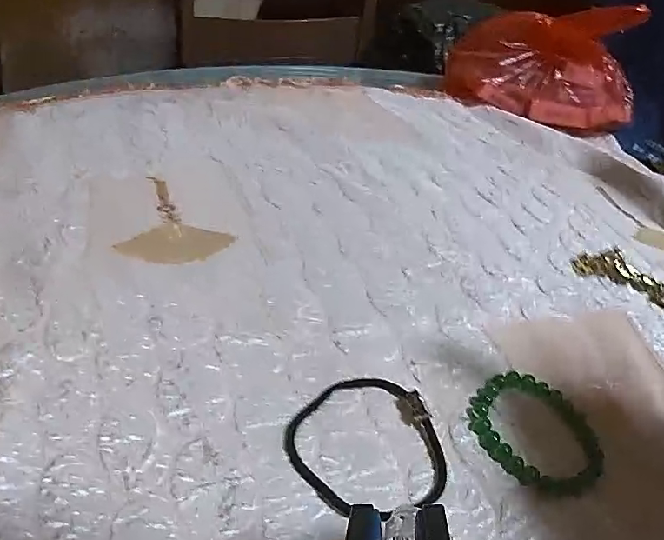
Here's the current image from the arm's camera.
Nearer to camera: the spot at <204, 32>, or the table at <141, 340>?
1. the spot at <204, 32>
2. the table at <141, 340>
2.
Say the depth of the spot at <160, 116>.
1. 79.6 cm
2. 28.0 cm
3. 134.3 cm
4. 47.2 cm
4.
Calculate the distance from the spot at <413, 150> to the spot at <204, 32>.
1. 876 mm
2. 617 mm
2.
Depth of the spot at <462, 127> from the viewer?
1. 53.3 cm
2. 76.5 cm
1.
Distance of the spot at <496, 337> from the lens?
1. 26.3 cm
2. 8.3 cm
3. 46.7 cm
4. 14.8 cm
1.
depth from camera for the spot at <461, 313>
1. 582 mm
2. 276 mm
2.
